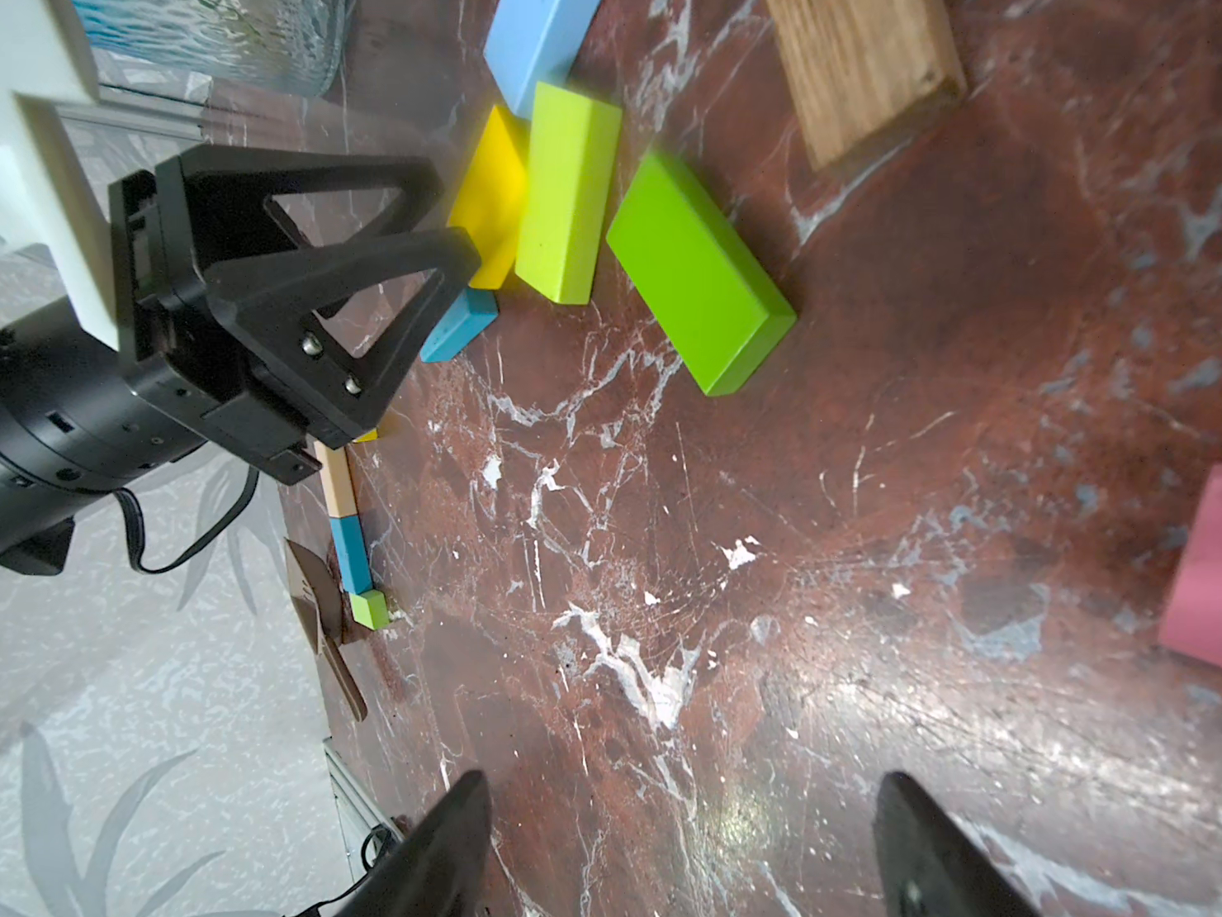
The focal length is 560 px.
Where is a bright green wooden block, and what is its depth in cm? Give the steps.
Pixel: (712, 296)
Endpoints: (648, 303), (739, 237)
Size in the image = √((739 − 648)² + (303 − 237)²) = 112 px
True size ≈ 3.2 cm
Distance = focal length × true size ÷ size in the image = 560 × 3.2 ÷ 112 = 16.0 cm
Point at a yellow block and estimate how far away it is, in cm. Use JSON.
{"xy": [492, 196], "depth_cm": 21.5}
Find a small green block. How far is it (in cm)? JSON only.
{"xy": [371, 615], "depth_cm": 44.1}
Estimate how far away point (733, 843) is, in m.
0.205
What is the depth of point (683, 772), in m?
0.218
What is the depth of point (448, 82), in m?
0.249
